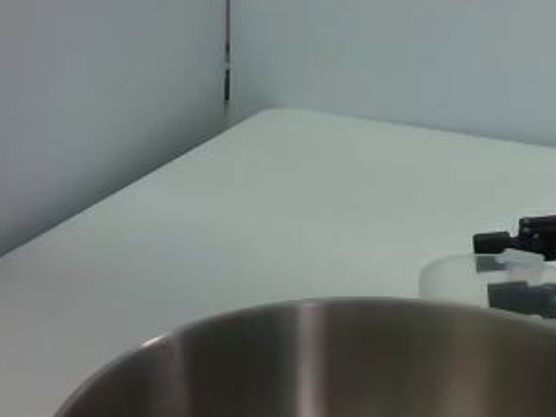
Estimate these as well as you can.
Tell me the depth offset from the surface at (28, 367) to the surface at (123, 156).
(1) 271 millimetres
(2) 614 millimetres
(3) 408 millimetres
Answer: 1
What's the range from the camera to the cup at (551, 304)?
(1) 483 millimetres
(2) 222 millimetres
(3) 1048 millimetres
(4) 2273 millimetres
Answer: 1
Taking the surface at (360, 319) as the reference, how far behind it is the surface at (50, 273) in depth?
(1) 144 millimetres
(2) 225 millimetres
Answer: 2
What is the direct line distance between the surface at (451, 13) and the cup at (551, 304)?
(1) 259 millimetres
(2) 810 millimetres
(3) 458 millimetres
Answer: 3
